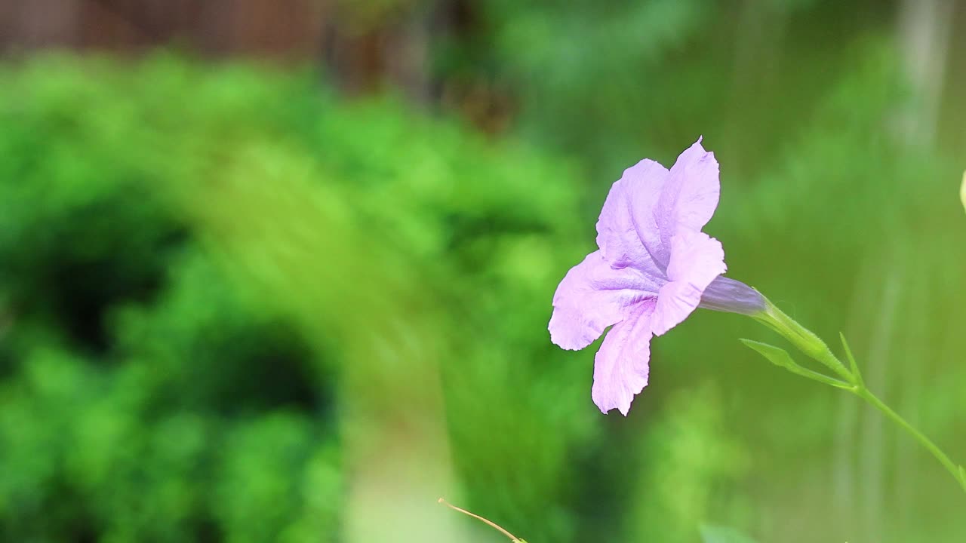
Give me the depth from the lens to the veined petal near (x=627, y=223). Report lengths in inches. ~9.4 inches
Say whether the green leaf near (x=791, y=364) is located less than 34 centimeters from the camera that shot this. Yep
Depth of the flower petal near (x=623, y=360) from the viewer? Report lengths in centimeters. ~21.8 centimeters
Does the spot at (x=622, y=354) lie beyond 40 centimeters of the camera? Nope
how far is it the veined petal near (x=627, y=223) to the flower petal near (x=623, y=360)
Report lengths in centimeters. ~3.1 centimeters
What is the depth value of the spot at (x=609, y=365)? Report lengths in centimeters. ~21.9 centimeters
